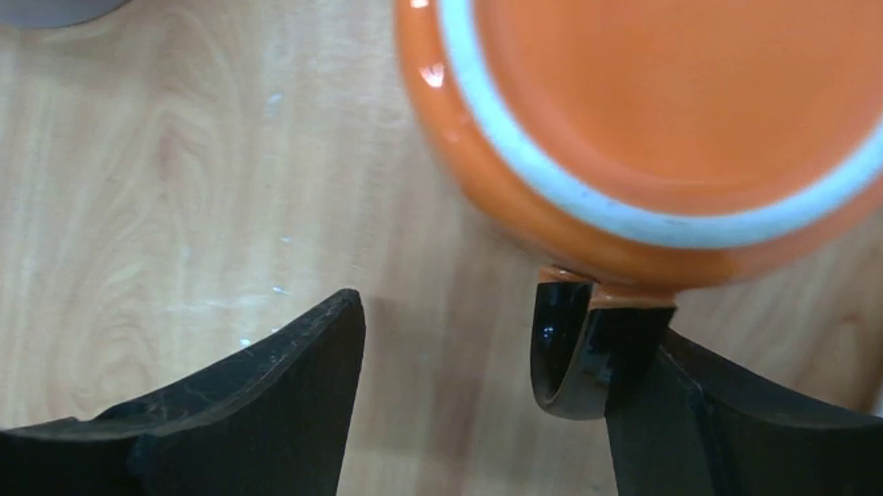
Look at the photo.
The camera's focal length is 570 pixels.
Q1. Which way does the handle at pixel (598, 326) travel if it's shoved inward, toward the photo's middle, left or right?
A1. Left

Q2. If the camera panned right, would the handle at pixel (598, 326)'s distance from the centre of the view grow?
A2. No

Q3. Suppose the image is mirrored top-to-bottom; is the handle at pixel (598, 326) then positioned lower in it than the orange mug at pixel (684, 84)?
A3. No

